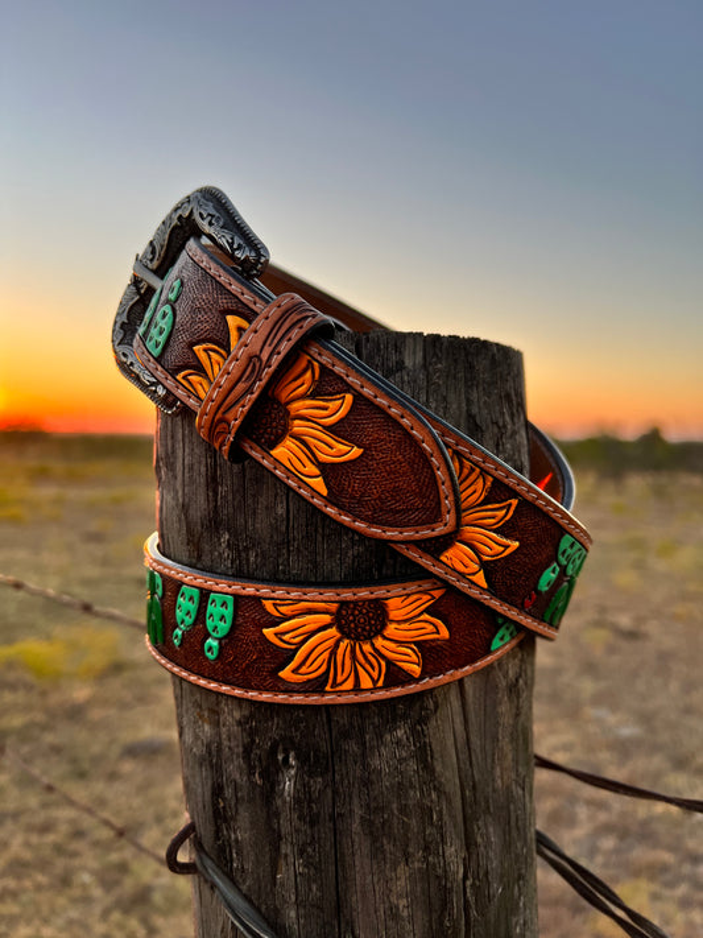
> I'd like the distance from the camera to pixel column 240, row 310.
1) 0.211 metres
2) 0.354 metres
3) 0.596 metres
1)
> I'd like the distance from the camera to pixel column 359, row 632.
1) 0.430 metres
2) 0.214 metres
2)
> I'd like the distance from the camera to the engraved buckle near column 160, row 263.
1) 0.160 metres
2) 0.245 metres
2)
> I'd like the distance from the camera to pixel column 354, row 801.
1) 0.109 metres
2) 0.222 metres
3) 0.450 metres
2)
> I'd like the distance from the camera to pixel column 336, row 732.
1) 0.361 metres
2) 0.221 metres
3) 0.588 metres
2)
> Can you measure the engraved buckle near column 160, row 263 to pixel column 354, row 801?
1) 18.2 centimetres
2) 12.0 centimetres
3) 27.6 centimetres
1)
